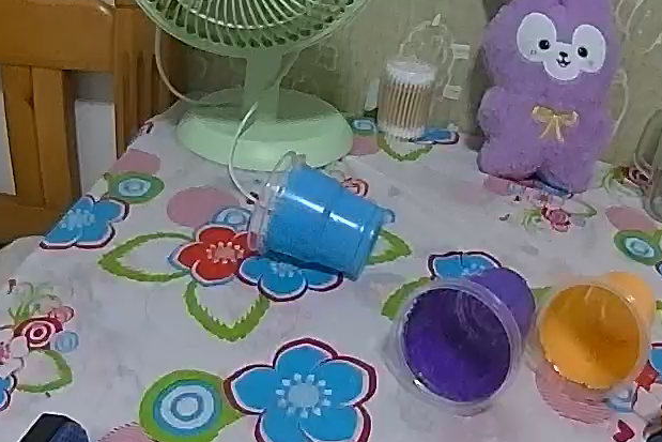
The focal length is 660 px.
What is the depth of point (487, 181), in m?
0.637
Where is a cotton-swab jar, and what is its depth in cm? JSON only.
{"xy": [408, 95], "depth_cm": 67.2}
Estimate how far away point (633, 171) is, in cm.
71.1
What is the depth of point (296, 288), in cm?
45.2
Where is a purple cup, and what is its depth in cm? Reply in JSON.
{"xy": [467, 343], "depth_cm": 38.4}
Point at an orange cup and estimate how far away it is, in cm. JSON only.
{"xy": [596, 333], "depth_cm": 39.9}
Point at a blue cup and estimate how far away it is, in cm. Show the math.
Location: (323, 219)
Opposite edges: (263, 198), (372, 252)
Size in the image = √((372 − 263)² + (252 − 198)²) = 122 px
True size ≈ 8.2 cm
Distance from the camera = focal length × true size / size in the image = 660 × 8.2 / 122 = 44.4 cm
